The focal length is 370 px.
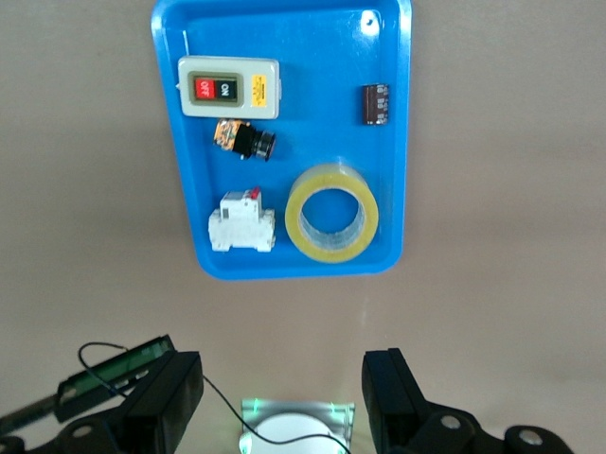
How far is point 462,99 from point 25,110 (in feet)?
1.672

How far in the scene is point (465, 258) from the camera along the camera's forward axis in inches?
19.78

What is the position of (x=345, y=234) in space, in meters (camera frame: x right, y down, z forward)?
(0.050, 0.004, 0.474)

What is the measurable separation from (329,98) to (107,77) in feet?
0.827

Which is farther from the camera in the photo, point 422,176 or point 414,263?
point 414,263

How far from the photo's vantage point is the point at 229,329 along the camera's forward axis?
0.555 metres

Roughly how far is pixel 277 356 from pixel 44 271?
36.0cm

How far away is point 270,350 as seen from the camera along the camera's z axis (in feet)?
1.874

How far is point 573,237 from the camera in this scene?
1.600 ft

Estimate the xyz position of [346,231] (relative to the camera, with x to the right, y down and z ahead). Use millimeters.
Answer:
(52, 0, 477)

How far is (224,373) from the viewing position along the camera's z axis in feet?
1.941

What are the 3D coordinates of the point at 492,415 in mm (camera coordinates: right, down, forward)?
(322, 318, 626)

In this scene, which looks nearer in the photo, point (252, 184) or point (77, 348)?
point (252, 184)

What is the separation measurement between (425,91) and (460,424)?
0.391 metres

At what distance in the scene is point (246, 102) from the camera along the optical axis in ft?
1.227

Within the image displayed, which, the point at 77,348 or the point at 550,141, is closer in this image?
the point at 550,141

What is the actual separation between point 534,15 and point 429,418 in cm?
44.4

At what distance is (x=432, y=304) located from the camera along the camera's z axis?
53.3 cm

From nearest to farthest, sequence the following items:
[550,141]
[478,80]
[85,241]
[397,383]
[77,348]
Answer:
1. [397,383]
2. [478,80]
3. [550,141]
4. [85,241]
5. [77,348]

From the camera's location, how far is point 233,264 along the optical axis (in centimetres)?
48.4

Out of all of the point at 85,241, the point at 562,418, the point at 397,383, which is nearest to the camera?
the point at 397,383

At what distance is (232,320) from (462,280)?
1.111 ft

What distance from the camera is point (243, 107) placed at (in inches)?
14.84
